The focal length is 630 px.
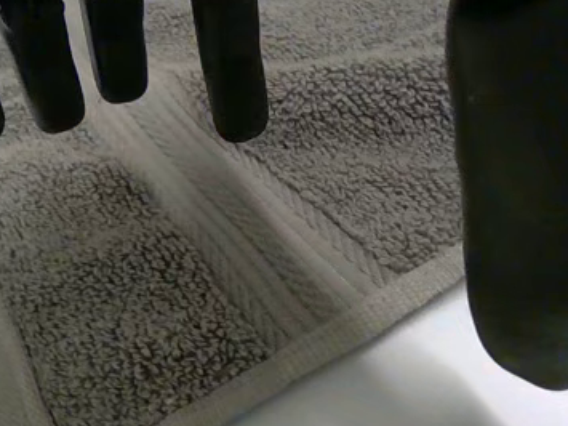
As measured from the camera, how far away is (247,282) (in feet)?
0.580

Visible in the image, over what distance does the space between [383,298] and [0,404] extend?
10.5cm

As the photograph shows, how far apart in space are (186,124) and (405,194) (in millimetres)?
86

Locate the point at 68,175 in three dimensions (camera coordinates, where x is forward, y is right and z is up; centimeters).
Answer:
(21.9, -7.7, 1.3)

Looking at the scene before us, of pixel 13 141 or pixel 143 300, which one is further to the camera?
pixel 13 141

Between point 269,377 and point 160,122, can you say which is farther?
point 160,122

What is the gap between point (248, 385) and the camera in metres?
0.152

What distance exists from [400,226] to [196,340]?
6.7cm

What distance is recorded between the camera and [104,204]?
205 mm

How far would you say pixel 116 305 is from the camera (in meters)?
0.175

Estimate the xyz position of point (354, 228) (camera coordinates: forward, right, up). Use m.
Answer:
(0.186, 0.020, -0.005)

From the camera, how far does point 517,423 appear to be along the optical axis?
0.138 metres

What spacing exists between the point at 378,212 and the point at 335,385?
6.0cm

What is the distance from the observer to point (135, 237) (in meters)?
0.193

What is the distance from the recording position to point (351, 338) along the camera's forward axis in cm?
15.8

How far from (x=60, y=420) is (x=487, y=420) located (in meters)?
0.101

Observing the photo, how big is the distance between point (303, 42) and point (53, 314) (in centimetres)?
14.8

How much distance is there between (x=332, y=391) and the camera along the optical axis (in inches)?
5.83

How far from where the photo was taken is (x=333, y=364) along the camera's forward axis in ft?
0.504

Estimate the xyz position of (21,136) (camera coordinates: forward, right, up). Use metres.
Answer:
(0.244, -0.104, 0.030)
